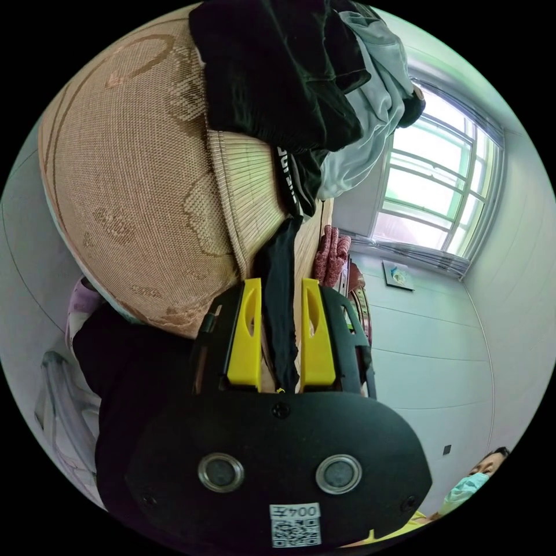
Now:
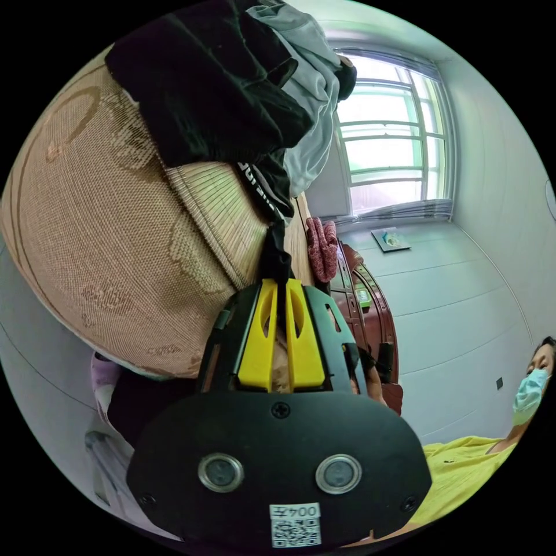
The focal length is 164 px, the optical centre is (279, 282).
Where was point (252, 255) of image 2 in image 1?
[260, 236]
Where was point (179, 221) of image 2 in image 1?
[203, 179]
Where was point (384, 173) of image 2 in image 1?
[416, 211]
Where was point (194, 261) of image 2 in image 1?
[202, 219]
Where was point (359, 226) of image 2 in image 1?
[374, 251]
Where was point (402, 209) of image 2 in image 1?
[420, 252]
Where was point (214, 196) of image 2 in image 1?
[243, 168]
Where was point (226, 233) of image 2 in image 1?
[242, 205]
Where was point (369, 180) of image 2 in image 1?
[399, 213]
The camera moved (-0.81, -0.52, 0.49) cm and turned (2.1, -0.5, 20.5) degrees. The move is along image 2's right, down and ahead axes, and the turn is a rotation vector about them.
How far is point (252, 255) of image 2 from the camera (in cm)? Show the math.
Match in image 1: (260, 236)
Lens distortion: small
Without the rotation = (260, 236) rotated by (-2.1, 0.5, -20.5) degrees = (248, 252)
Disparity in x = 248 − 252 = -4 px, too small to triangulate
Depth ≈ 18.8 cm
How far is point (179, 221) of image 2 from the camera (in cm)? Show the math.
Match in image 1: (203, 179)
Lens distortion: too large to triangulate
Depth ≈ 9.5 cm
